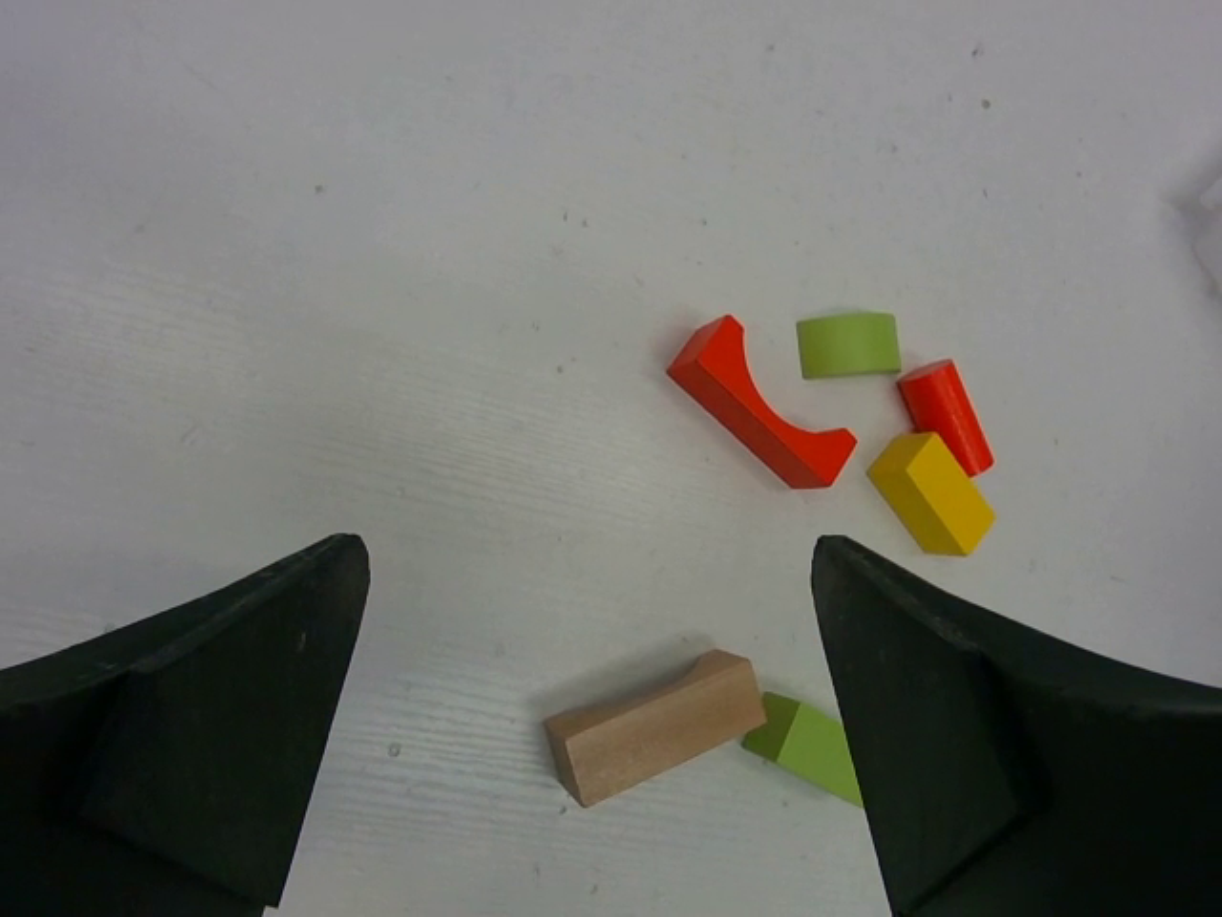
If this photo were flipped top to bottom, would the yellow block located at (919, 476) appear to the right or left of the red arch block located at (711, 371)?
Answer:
right
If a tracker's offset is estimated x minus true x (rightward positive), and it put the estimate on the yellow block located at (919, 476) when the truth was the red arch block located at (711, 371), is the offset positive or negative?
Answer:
positive
